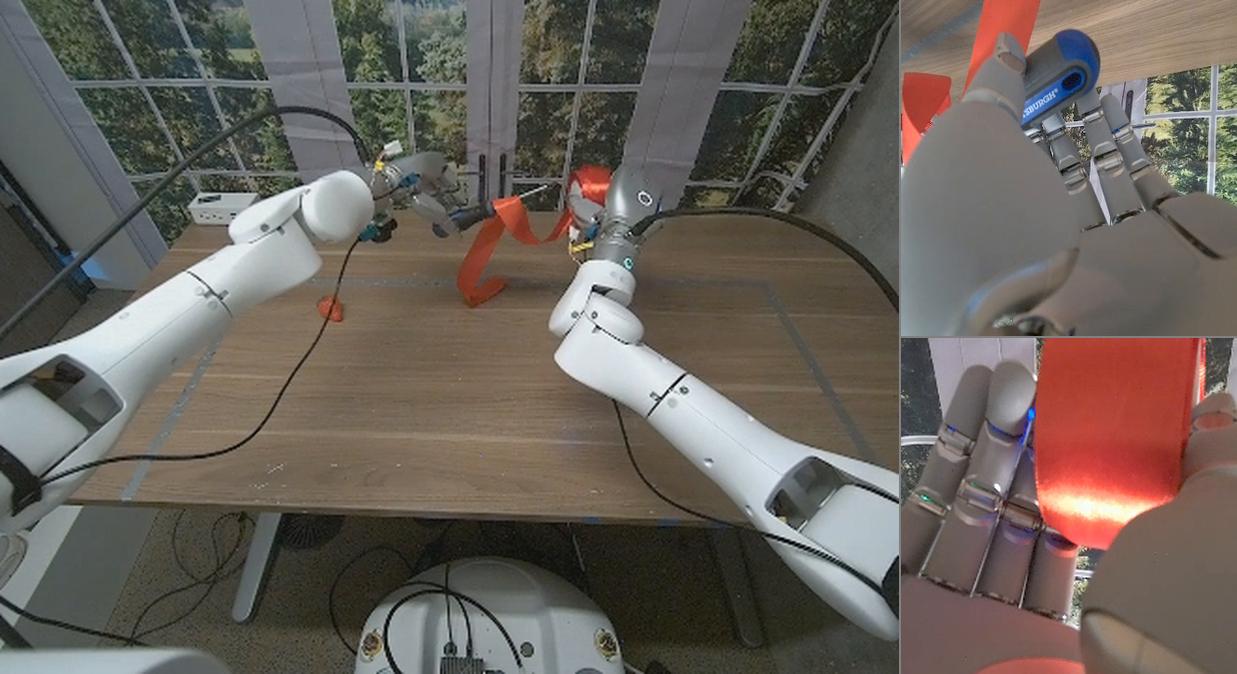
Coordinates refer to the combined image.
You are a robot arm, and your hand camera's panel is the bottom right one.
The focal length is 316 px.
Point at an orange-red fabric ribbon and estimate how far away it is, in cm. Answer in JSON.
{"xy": [1120, 411], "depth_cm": 8.6}
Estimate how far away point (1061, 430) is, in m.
0.094
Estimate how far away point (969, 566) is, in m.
0.102
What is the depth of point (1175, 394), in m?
0.080
